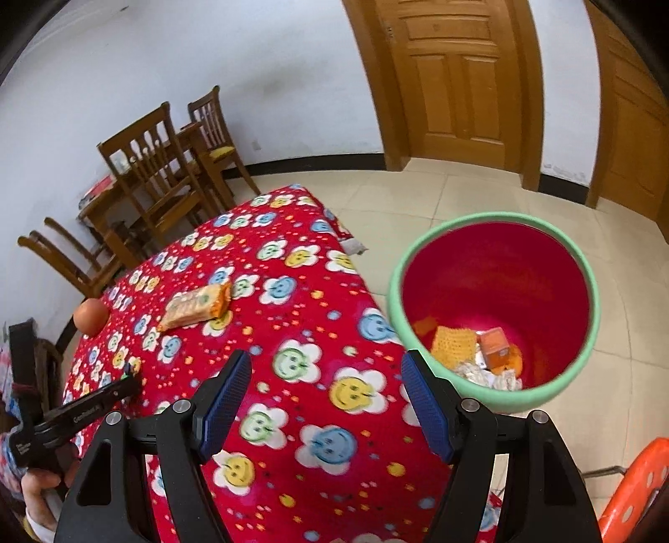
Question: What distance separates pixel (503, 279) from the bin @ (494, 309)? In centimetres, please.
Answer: It comes to 7.4 centimetres.

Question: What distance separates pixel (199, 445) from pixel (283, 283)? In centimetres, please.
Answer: It comes to 20.7 centimetres.

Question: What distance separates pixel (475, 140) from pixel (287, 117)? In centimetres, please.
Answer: It comes to 129.8 centimetres.

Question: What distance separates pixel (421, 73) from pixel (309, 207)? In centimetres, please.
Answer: It comes to 149.7 centimetres.

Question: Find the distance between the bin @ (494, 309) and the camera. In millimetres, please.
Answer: 379 millimetres.

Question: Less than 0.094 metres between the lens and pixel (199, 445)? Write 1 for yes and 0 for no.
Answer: 1

